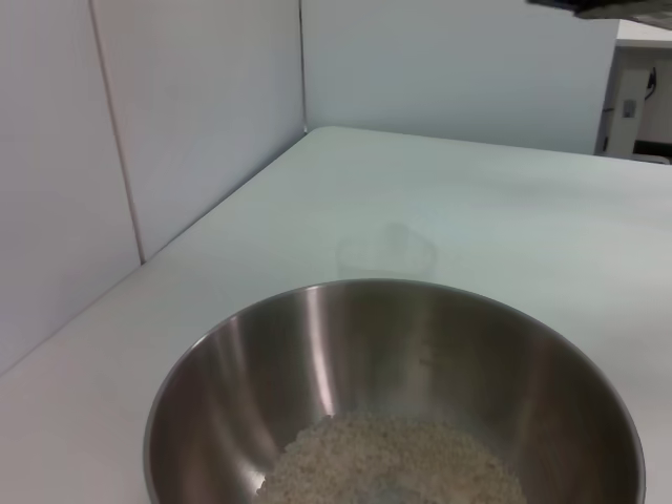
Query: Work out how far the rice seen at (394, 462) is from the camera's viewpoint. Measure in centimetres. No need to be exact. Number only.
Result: 38
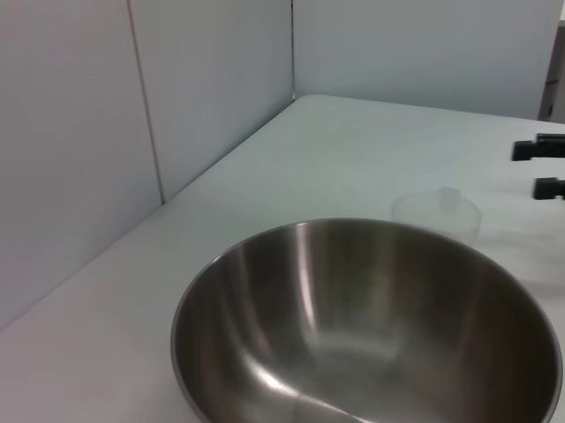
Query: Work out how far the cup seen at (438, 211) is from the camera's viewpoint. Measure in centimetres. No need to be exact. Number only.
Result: 58
